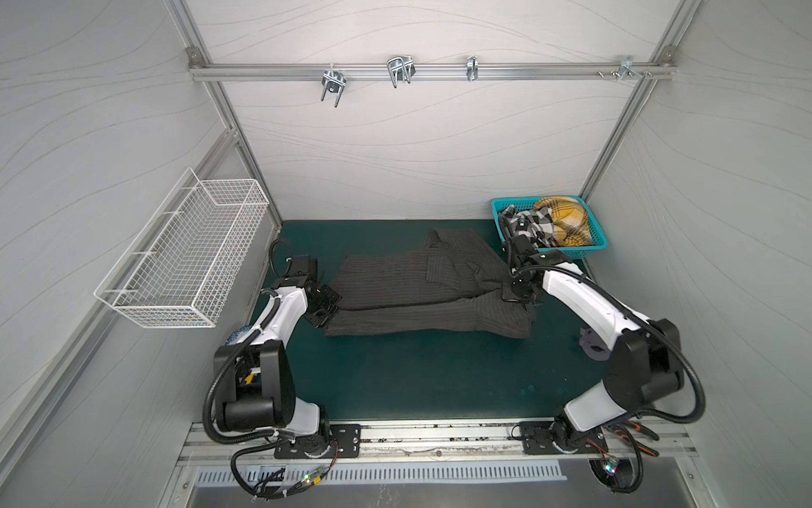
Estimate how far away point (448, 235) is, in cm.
115.4
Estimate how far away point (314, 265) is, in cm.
76.2
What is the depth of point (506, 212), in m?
1.146
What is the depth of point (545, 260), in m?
0.625
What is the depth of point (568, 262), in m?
0.610
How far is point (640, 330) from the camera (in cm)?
46.5
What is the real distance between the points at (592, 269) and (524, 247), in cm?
62.4
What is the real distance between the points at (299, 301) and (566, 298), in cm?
50.8
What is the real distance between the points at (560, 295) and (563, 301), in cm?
1.8
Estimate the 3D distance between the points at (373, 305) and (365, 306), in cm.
2.6
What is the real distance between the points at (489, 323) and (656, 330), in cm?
47.2
